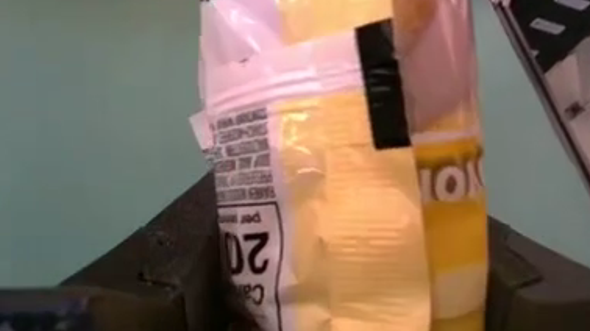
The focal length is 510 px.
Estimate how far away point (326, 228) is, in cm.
6.4
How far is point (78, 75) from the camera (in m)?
0.236
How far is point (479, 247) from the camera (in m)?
0.064
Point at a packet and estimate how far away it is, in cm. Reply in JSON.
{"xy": [334, 124], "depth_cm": 6.5}
